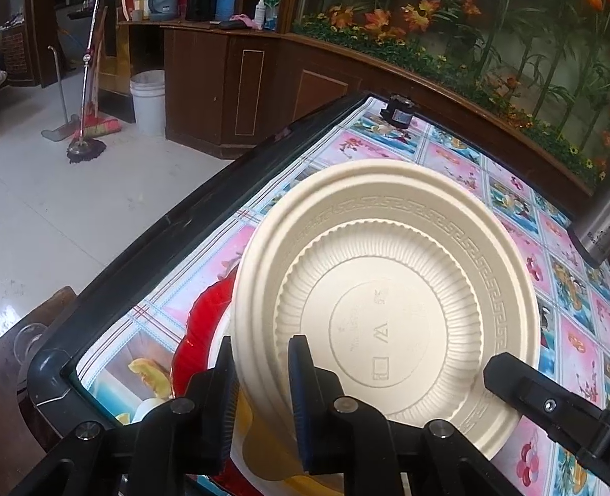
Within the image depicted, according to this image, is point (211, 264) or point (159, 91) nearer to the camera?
point (211, 264)

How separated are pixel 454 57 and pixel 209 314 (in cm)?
144.1

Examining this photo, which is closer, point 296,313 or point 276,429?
point 276,429

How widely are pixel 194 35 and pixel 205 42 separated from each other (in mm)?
80

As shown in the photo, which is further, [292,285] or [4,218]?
[4,218]

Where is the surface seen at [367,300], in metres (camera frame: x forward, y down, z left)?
(0.155, 0.026, -0.032)

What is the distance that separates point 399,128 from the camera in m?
0.60

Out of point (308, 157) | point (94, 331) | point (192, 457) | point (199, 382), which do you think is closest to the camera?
point (192, 457)

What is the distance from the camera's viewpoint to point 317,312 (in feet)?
0.48

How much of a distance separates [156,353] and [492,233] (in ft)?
0.75

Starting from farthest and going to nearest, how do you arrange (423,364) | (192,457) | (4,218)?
1. (4,218)
2. (423,364)
3. (192,457)

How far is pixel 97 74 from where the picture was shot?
150.3 cm

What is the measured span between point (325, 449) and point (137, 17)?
2.00 meters

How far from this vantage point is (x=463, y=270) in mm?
155

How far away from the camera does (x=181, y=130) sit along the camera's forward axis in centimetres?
162.8

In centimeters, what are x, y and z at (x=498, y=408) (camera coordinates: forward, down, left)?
(11.1, 7.1, -9.2)

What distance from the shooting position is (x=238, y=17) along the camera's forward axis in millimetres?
1199

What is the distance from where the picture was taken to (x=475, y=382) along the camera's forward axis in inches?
5.26

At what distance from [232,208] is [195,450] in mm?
283

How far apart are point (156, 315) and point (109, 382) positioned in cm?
6.7

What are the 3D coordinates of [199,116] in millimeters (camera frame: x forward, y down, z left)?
(1522, -712, 547)

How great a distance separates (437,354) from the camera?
14.9 cm

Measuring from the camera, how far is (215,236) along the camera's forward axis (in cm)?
29.4
